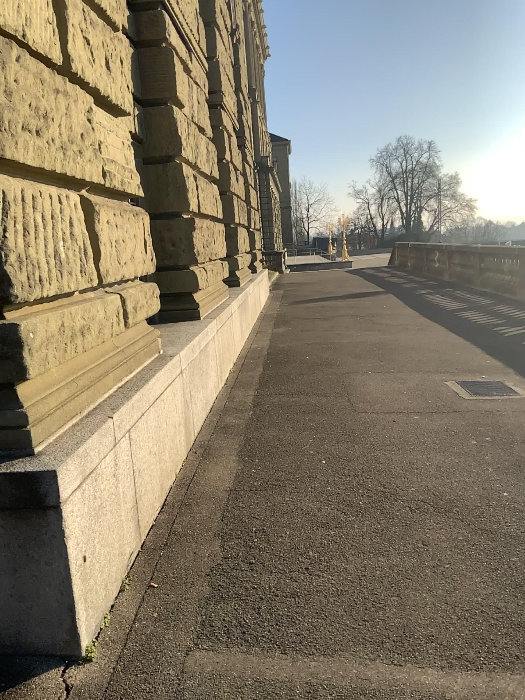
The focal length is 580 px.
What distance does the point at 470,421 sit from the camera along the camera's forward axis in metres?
4.53

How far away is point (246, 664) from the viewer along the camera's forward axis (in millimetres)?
2037

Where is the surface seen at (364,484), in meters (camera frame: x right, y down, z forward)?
(0.61, 0.85, 3.50)

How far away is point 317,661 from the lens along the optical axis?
2049 mm

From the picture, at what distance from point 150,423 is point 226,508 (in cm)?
66

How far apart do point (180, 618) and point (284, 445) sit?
1987mm

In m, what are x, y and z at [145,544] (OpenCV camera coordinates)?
(-0.58, 1.01, 2.92)

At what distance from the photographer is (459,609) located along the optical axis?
231 centimetres

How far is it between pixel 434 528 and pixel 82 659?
68.9 inches

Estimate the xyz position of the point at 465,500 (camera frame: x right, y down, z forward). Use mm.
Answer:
(1122, 872, 3213)

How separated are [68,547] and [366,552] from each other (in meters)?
1.38

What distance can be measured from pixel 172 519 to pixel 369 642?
1332mm

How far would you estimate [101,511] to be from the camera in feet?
7.64

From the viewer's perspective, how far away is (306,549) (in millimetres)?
2789

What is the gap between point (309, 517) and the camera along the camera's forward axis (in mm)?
3121

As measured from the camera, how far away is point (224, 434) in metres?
4.53

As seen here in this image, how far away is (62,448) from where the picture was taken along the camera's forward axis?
2.23 meters
